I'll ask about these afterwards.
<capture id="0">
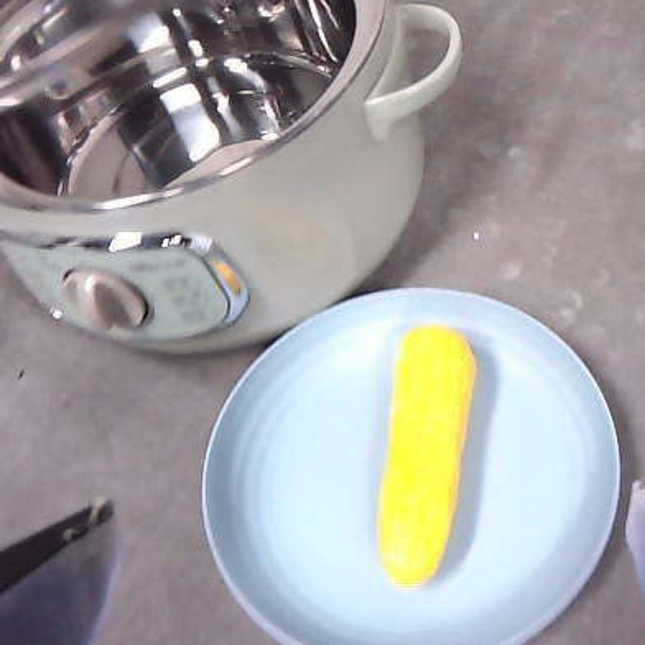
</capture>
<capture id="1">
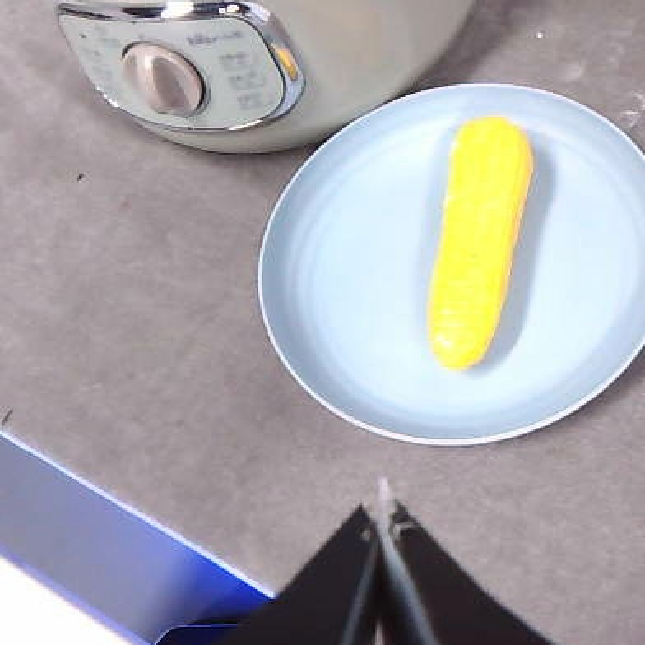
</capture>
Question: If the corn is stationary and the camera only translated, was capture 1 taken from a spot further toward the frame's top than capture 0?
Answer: No.

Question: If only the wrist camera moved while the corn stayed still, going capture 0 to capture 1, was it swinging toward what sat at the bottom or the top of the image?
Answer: The bottom.

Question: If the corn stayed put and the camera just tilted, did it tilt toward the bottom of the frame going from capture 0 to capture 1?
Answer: Yes.

